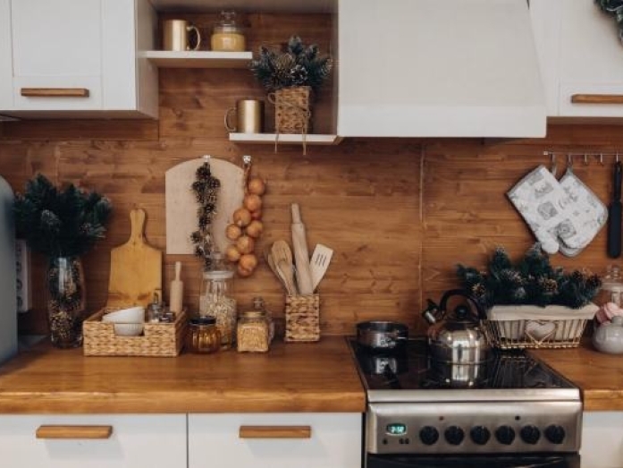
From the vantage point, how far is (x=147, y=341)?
2261mm

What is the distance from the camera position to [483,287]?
95.0 inches

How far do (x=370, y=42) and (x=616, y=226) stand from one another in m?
1.20

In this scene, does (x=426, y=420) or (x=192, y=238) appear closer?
(x=426, y=420)

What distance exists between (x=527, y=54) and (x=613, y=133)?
0.67 m

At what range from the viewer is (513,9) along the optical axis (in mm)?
2180

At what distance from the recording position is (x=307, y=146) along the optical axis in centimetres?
256

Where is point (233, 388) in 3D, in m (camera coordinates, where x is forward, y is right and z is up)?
(1.95, -0.21, -0.42)

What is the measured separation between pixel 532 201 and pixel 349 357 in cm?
92

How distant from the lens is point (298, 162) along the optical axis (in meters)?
2.57

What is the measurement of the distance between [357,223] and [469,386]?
792 mm

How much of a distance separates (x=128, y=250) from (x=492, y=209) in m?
1.33

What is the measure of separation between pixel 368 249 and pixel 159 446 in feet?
3.41

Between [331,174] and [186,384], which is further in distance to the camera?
[331,174]

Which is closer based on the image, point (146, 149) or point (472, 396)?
point (472, 396)

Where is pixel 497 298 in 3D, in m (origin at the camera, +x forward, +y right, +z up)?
(2.42, 0.63, -0.22)

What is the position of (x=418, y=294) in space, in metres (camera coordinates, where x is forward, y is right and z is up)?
(2.61, 0.39, -0.22)

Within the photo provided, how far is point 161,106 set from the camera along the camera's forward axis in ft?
8.28

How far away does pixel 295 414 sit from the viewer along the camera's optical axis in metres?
1.96

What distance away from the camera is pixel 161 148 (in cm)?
255

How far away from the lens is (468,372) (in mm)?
2123
